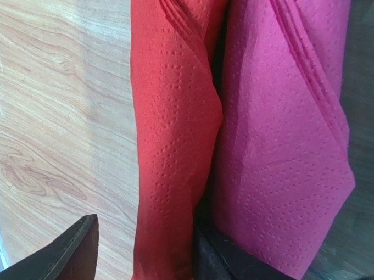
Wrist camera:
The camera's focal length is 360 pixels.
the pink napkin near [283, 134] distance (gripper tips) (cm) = 7.3
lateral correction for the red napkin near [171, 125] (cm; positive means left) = -0.9
